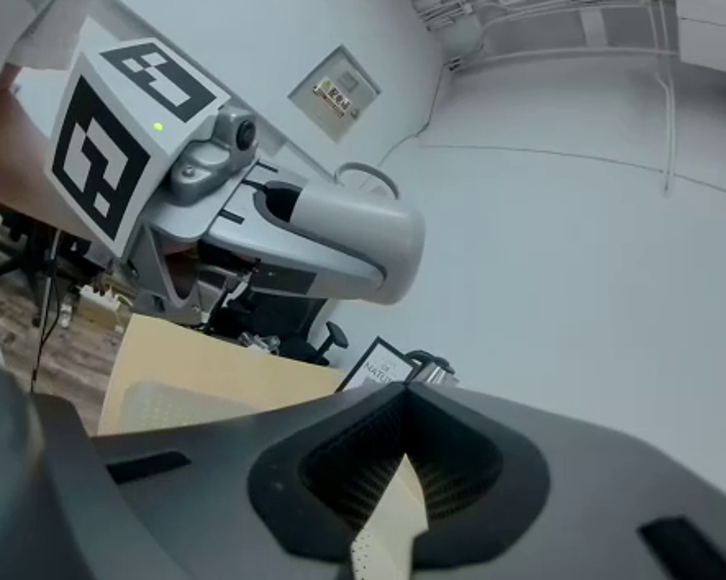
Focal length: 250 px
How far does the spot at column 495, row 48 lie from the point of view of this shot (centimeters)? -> About 121.2 cm
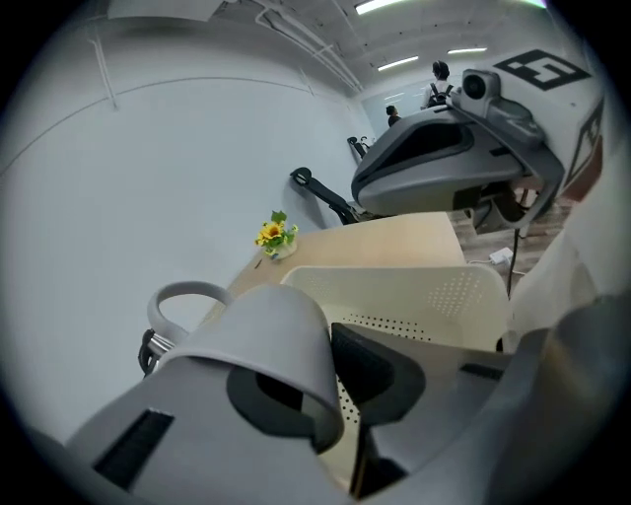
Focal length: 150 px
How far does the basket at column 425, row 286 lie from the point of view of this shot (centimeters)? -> About 21.5 cm
